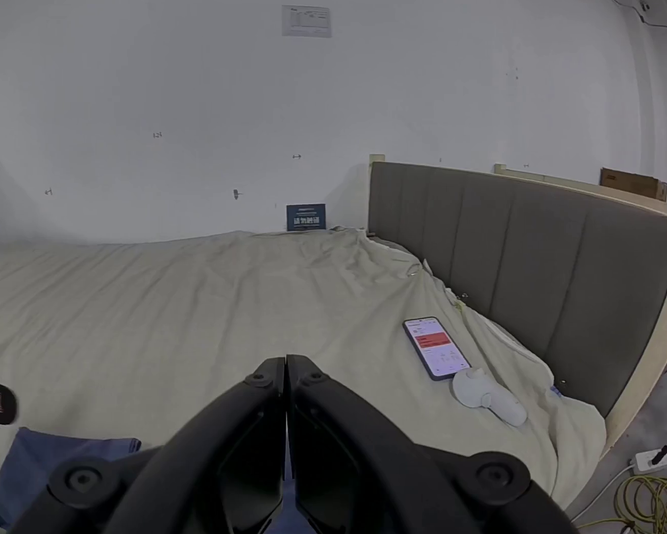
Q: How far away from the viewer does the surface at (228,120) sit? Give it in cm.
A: 104.5cm or so.
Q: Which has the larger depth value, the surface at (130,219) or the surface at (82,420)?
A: The surface at (130,219), it's more distant.
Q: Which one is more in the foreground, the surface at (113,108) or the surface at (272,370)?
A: The surface at (272,370) is closest.
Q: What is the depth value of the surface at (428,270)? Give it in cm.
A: Looks like 77.0cm.
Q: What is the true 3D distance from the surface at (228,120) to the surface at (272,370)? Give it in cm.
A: About 121.6cm.
